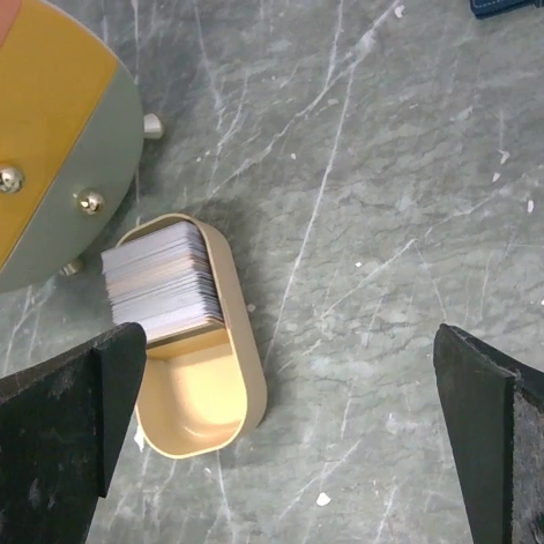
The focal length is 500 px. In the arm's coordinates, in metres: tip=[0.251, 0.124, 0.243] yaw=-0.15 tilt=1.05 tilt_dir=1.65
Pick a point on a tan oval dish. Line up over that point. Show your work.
Tan oval dish: pixel (201, 404)
Spot straight below the gripper: (419, 339)
Gap right in the picture ≈ -0.185 m
Gap up in the picture ≈ -0.055 m
Picture right, in the arm's axes = (cos(yaw), sin(yaw)) = (cos(-0.15), sin(-0.15)) = (0.989, -0.149)
Picture up, in the arm's axes = (-sin(yaw), cos(yaw)) = (0.149, 0.989)
Move = gap right * picture right + gap up * picture up = -0.185 * (0.989, -0.149) + (-0.055) * (0.149, 0.989) = (-0.191, -0.027) m
Target = tip + move = (0.251, 0.124) + (-0.191, -0.027) = (0.060, 0.097) m
Length of the move = sqrt((-0.191)^2 + (-0.027)^2) = 0.193 m
Already lined up (within 0.02 m)? 0.193 >= 0.02, so no
